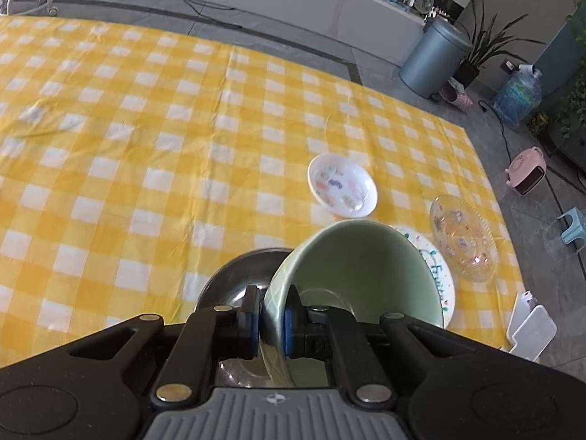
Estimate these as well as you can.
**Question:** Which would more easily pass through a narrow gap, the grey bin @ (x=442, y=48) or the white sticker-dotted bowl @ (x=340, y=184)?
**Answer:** The white sticker-dotted bowl

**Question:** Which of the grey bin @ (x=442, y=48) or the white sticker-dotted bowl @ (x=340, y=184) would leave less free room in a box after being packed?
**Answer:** The grey bin

